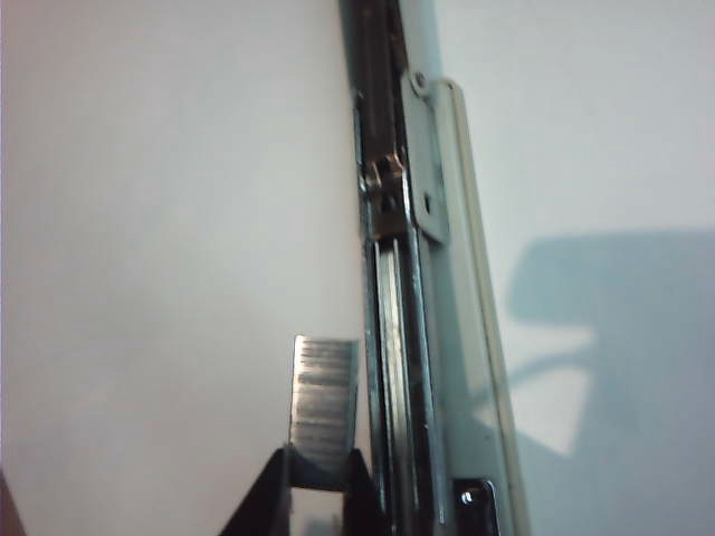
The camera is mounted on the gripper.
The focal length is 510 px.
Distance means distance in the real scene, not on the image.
A straight line from pixel (312,302) to pixel (186,146) would be 10.8 centimeters long.
Pixel (284,401) is at a depth of 17.9 centimeters.
A straight line from pixel (160,228) to pixel (541,181) would be 16.7 centimeters long.
Looking through the camera, pixel (160,228) is about 23.3 centimeters away.
Judging by eye, pixel (680,46) is 14.0 centimeters from the camera.
From the viewpoint of this photo, pixel (494,281) is 15.1 centimeters away.
Along the camera's viewing axis, pixel (186,146) is 23.6 centimeters out.
Ranking pixel (312,302) and pixel (541,181) by depth, the farther comes out as pixel (312,302).
